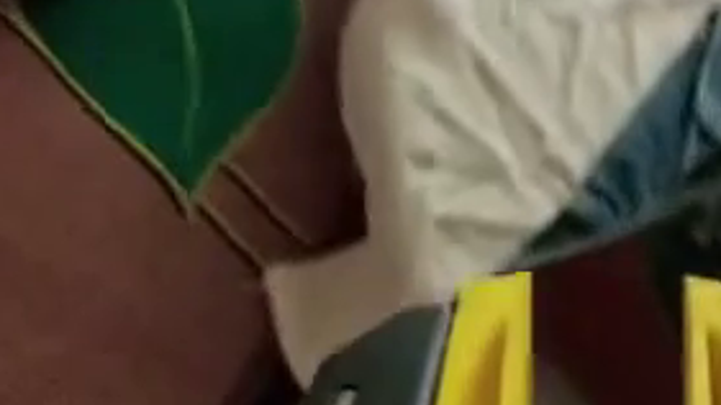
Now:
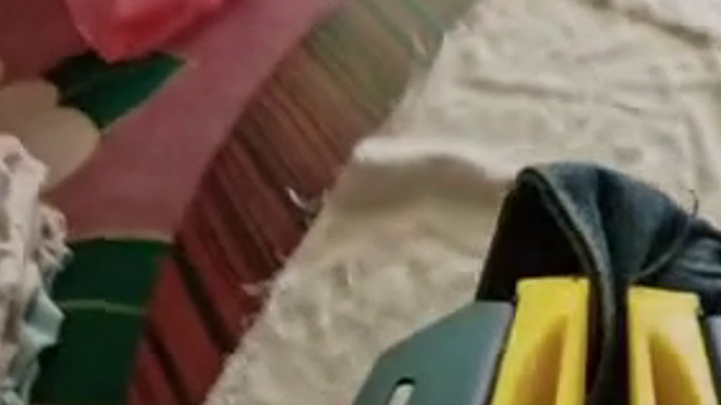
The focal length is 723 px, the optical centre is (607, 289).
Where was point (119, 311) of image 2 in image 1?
out of view
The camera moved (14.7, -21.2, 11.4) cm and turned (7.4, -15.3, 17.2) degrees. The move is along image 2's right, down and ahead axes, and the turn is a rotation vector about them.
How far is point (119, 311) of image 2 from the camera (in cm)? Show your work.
In image 1: out of view, so can't triangulate
Depth by eye ≈ 38.9 cm
